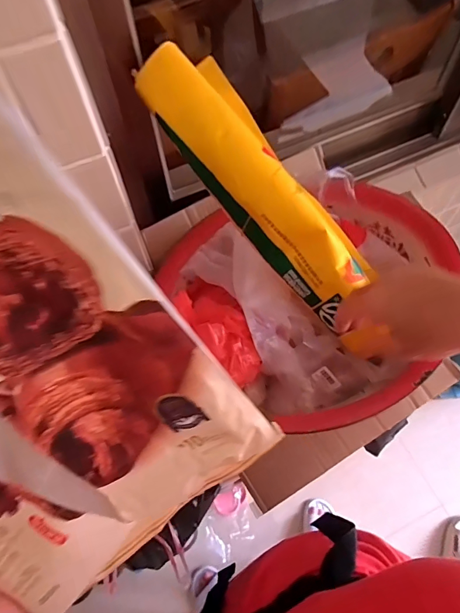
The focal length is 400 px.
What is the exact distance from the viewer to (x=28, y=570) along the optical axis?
246 millimetres

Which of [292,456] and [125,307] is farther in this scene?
[292,456]

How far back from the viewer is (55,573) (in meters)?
0.250

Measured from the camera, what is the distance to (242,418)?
9.21 inches

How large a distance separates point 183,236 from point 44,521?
16.51 inches

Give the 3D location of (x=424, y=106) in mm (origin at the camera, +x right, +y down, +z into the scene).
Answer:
(326, -323, 713)

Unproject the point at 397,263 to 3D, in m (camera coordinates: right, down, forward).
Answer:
(0.206, -0.048, 0.495)

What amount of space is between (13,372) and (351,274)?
1.128ft

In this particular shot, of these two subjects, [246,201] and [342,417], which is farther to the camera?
[246,201]

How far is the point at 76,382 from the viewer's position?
0.230 meters

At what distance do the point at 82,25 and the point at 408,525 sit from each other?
1.349 m

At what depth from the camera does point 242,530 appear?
0.995 meters

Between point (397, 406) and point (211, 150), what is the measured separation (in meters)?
0.368

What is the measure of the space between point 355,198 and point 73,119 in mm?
348

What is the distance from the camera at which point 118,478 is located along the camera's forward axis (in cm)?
25.2

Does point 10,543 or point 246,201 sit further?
point 246,201

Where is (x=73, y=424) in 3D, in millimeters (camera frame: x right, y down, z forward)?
(-94, 73, 236)

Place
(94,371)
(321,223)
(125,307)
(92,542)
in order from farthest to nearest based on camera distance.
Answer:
(321,223), (92,542), (94,371), (125,307)

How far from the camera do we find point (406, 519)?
1.126 metres

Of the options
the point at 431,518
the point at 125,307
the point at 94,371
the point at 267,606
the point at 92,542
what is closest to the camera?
the point at 125,307

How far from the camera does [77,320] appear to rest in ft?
0.700

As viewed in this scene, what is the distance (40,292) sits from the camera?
0.683ft

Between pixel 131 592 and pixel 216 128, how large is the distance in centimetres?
108.0
